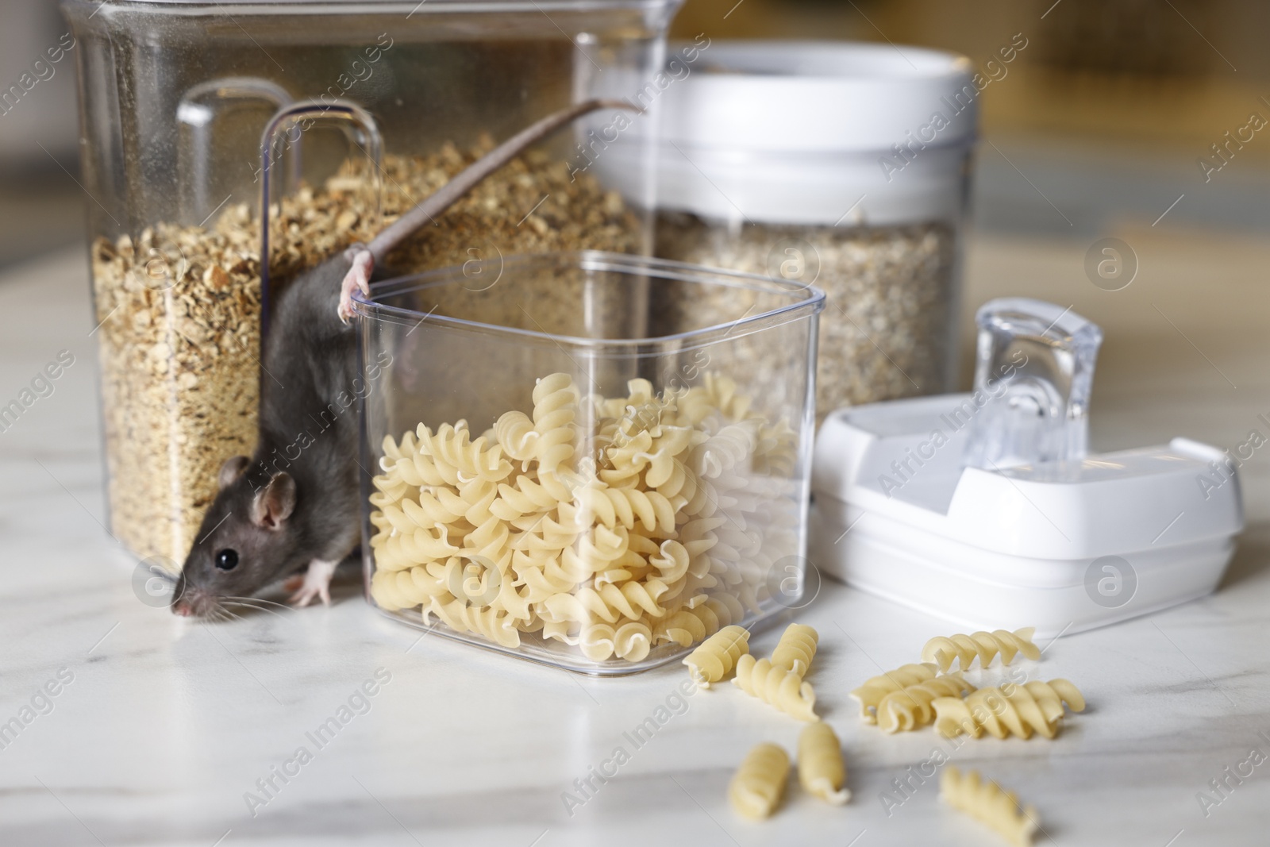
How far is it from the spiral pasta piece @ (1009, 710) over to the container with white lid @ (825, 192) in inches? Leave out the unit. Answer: 8.2
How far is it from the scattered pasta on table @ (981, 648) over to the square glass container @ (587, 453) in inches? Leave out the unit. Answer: 4.6
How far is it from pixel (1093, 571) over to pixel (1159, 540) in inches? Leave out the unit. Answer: 0.9
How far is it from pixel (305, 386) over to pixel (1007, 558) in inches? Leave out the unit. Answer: 7.8
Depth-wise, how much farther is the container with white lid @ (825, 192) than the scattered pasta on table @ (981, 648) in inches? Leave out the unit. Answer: 4.6
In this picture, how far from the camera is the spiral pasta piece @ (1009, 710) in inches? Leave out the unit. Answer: 18.9
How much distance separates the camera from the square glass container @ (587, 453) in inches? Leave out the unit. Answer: 19.4
